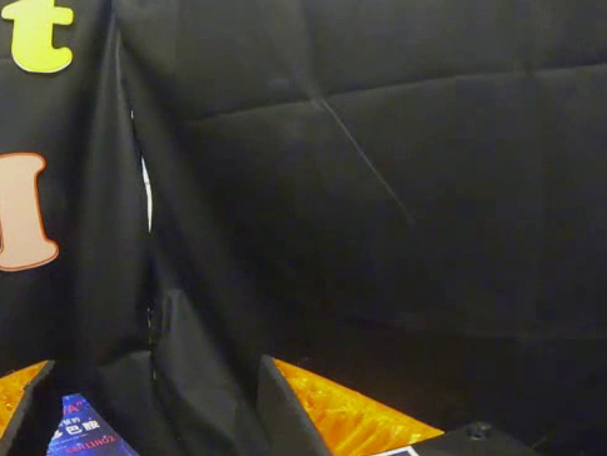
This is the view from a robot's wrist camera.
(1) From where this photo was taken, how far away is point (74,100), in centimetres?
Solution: Its depth is about 86.2 centimetres.
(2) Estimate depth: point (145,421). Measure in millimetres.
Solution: I'd estimate 982 millimetres.
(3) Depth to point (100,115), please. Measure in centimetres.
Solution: Roughly 91.8 centimetres.
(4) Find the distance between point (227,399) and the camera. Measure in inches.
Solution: It's about 36.4 inches away.
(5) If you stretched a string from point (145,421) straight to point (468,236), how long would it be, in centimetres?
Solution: Around 101.7 centimetres, point to point.
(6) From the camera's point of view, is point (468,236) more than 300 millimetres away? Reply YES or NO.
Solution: YES
